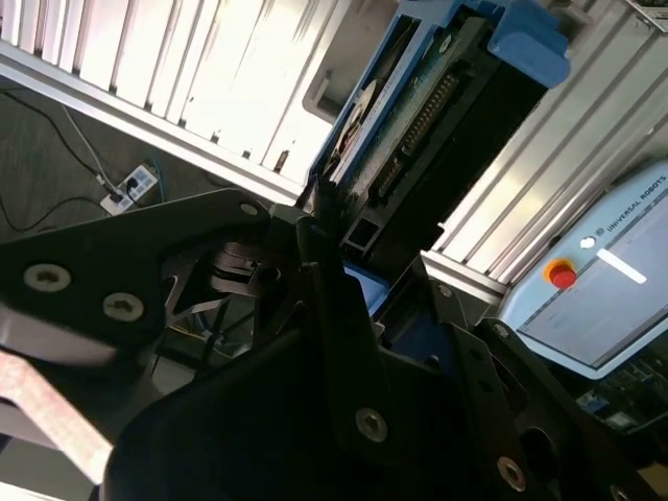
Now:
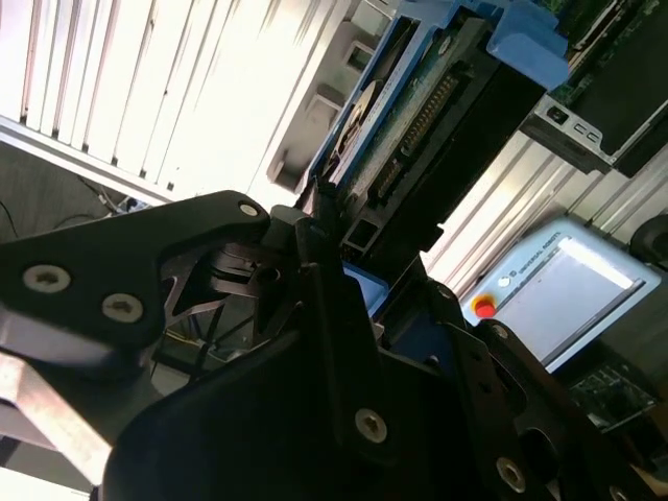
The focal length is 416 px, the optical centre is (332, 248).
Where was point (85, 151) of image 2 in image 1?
[77, 76]
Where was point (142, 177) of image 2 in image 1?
[148, 111]
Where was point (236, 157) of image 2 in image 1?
[265, 83]
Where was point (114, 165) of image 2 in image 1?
[113, 94]
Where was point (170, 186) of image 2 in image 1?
[182, 122]
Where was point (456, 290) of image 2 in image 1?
[522, 257]
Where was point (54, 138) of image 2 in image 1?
[38, 58]
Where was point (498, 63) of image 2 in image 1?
on the gripper
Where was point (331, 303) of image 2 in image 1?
on the gripper
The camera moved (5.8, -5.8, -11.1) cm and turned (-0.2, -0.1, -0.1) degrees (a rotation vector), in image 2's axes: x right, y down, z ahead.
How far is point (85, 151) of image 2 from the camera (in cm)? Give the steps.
In image 1: (77, 76)
Lens distortion: small
Corrected for the turn = (77, 76) rotated by (0.2, 0.1, 0.1) degrees = (78, 74)
Disparity in y = 74 - 151 = -77 px
Pixels from centre = 74 - 248 = -174 px
Depth = (focal length × move down - pixels from centre × move ahead) / disparity = (416 × (-5.8) - (-174) × (-11.1)) / (-77) = (-2412.8 - 1931.4) / (-77) = -4344.2 / (-77) = 56.4 cm
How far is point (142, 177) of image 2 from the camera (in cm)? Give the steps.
In image 1: (148, 111)
Lens distortion: small
Corrected for the turn = (148, 111) rotated by (0.2, 0.1, 0.1) degrees = (149, 109)
Disparity in y = 109 - 177 = -68 px
Pixels from centre = 109 - 248 = -139 px
Depth = (focal length × move down - pixels from centre × move ahead) / disparity = (416 × (-5.8) - (-139) × (-11.1)) / (-68) = (-2412.8 - 1542.9) / (-68) = -3955.7 / (-68) = 58.2 cm
